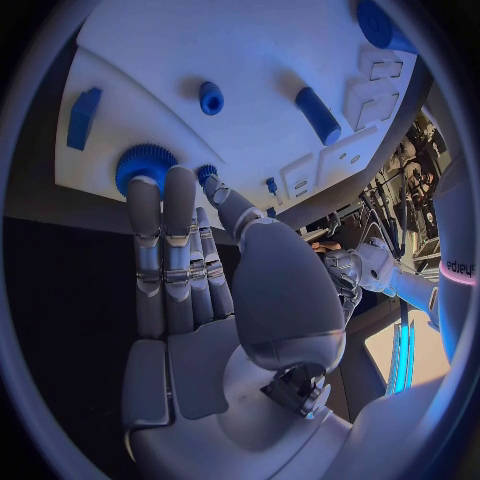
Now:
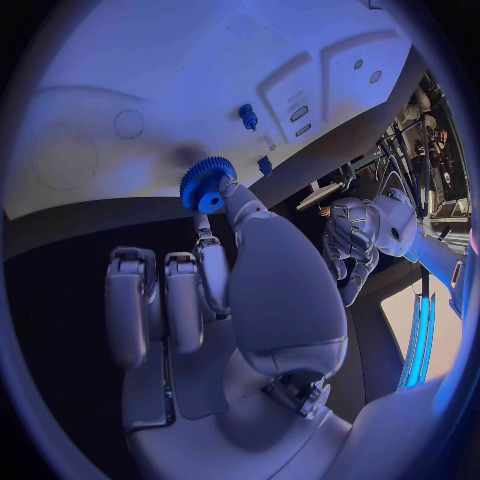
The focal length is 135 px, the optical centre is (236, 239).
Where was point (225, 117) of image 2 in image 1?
[257, 182]
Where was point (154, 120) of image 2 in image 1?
[221, 175]
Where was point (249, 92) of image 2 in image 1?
[274, 172]
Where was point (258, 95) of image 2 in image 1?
[279, 174]
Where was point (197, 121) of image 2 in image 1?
[242, 182]
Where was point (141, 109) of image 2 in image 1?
[218, 167]
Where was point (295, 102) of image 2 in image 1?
[299, 179]
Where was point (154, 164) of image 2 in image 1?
[205, 200]
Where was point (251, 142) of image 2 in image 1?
[266, 198]
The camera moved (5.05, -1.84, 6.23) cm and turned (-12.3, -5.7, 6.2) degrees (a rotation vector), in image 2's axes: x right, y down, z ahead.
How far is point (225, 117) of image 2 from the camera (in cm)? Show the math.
In image 1: (257, 182)
Lens distortion: too large to triangulate
Depth ≈ 10.6 cm
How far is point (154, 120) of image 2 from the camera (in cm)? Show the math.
In image 1: (221, 175)
Lens distortion: too large to triangulate
Depth ≈ 7.5 cm
